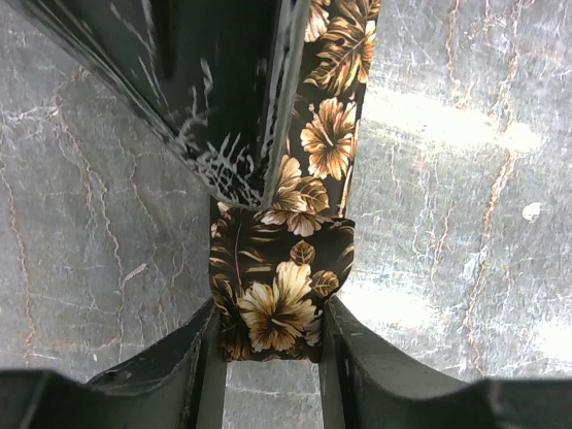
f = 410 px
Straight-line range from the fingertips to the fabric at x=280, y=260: 32 mm.
